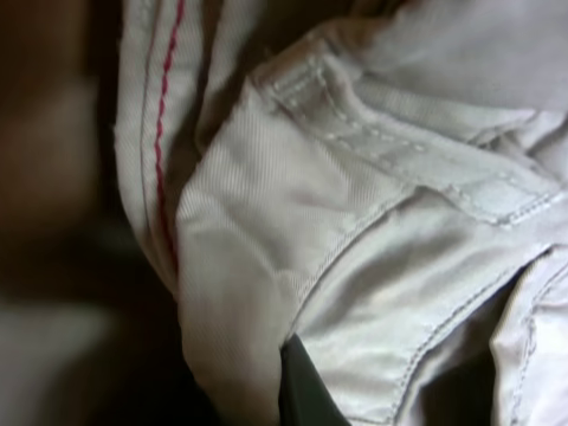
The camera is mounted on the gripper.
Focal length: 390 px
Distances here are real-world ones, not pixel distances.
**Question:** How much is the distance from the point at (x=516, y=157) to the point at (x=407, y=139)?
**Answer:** 49 mm

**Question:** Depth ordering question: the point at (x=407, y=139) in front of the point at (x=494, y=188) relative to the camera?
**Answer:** yes

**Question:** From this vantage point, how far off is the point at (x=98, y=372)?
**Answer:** 93 mm

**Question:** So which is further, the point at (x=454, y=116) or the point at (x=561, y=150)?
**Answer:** the point at (x=561, y=150)

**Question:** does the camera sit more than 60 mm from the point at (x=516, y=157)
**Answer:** yes

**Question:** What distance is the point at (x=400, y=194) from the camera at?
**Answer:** 120 mm

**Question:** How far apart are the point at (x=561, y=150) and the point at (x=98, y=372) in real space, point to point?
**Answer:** 165 mm

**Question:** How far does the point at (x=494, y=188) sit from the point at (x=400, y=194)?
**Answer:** 38 mm

